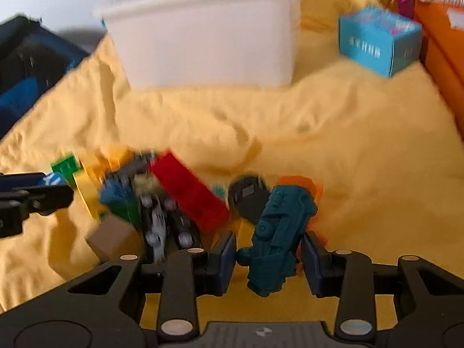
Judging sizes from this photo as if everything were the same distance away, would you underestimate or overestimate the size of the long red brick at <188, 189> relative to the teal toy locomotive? underestimate
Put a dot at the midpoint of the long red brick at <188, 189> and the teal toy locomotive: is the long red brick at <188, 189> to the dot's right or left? left
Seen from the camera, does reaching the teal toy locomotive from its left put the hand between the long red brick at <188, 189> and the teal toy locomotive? yes
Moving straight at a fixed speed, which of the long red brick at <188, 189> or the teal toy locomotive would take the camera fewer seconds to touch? the teal toy locomotive
